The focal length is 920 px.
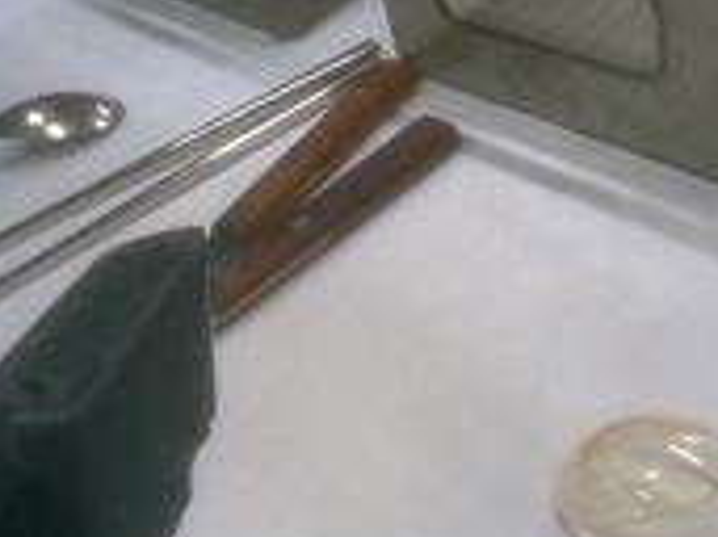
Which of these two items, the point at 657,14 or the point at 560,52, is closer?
the point at 657,14

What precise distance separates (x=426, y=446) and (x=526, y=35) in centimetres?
13.1

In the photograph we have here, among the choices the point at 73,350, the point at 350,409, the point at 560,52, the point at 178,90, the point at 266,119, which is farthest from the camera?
the point at 178,90

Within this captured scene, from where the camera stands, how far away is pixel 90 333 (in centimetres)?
7.8

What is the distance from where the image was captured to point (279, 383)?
9.66 inches

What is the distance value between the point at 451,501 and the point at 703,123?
0.406ft

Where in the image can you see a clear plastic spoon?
[673,484]

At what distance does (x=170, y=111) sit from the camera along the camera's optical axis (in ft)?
1.178

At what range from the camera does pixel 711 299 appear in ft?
0.756

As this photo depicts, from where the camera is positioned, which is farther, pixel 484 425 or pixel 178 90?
pixel 178 90

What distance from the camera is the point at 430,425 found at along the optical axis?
22.4cm

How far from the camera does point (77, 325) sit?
8.0cm

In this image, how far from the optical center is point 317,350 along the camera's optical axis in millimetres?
251

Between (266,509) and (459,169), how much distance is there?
12.5cm

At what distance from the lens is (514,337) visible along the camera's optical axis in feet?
0.779

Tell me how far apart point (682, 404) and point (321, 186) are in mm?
137

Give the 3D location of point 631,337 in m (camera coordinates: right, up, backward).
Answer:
(0.069, -0.017, -0.228)

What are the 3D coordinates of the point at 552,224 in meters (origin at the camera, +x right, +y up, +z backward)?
(0.056, 0.013, -0.263)
